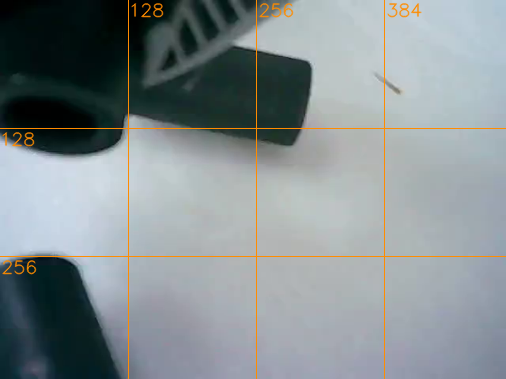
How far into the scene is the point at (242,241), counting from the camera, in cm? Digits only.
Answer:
6.2
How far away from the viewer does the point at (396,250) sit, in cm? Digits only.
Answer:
6.6
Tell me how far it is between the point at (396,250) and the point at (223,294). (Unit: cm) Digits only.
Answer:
3.3
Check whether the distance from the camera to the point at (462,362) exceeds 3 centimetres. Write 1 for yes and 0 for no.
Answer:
1
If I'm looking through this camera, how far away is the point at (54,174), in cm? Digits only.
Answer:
6.1
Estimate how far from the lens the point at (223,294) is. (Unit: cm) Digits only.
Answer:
5.6
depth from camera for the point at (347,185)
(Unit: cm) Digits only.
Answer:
7.2
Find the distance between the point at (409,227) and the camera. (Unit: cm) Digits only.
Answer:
6.9
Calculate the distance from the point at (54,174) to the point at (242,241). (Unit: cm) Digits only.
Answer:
3.4
